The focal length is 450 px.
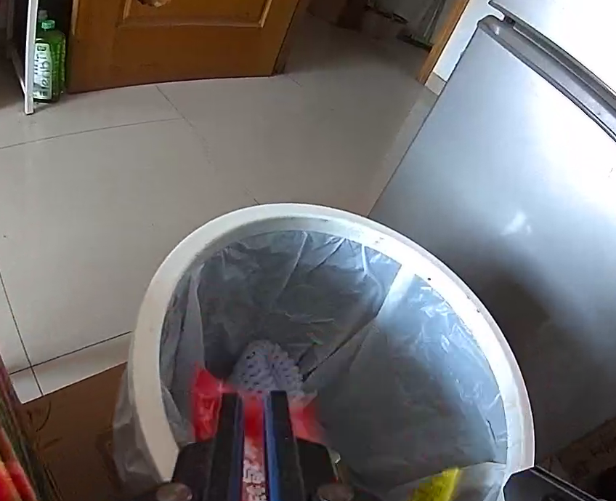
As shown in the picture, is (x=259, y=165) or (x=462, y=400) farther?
(x=259, y=165)

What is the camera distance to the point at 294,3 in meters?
1.394

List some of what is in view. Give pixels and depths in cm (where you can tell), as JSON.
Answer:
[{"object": "red snack wrapper", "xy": [253, 467]}, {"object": "yellow wrapper", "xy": [435, 493], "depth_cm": 25.2}, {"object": "white lined bin", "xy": [330, 217], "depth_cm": 30.0}, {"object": "grey fridge", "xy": [584, 227], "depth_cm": 46.1}]

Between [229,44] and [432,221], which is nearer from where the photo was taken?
[432,221]

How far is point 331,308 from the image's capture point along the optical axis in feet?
1.136

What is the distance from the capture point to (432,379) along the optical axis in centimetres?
31.7

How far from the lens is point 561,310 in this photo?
502 mm

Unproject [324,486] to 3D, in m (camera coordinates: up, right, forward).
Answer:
(-0.044, 0.004, 0.075)

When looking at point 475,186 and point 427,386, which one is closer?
point 427,386

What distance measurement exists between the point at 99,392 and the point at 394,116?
5.656 ft

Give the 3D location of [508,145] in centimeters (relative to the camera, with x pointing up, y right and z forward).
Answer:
(13.5, 25.6, 51.9)

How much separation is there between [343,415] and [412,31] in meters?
3.361

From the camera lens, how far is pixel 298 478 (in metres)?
0.079

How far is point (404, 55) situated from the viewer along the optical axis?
2.787m

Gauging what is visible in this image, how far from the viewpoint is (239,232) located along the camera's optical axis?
260mm

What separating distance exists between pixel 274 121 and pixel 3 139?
0.817 metres

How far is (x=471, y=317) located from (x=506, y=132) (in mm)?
323

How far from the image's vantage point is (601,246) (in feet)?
1.469
